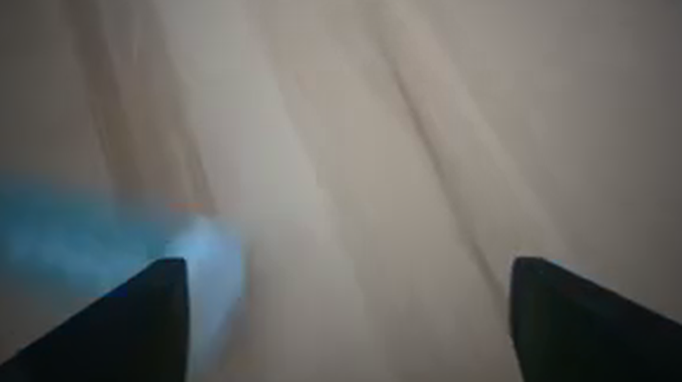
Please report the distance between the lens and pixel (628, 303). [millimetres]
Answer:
92 mm
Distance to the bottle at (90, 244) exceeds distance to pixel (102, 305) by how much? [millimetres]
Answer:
68 mm
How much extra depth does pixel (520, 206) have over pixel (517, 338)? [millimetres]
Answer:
58 mm
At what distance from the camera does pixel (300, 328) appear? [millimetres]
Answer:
164 mm
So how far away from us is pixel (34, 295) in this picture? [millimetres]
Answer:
176 mm
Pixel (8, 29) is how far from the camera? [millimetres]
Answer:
203 mm
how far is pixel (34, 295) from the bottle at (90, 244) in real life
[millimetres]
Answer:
31 mm
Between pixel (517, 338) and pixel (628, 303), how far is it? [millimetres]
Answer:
19 mm
